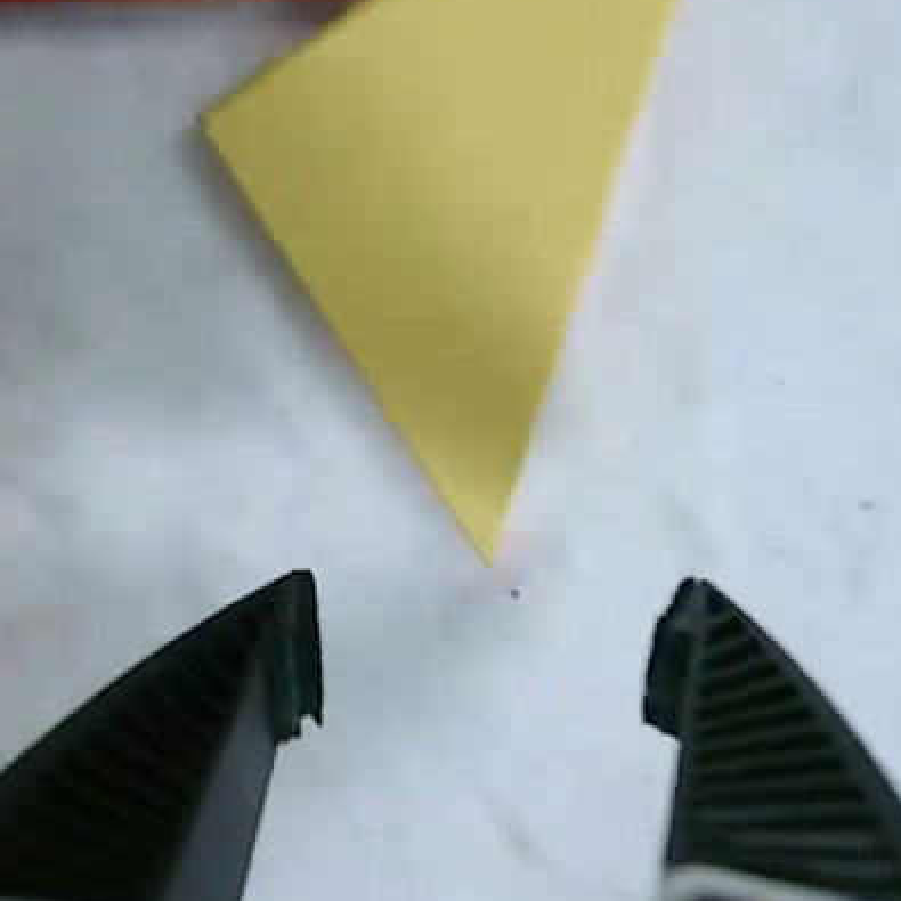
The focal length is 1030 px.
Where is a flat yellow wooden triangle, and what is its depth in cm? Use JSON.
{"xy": [473, 185], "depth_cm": 12.5}
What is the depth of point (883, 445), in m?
0.143
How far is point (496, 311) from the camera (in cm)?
13.2
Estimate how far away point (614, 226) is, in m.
0.131
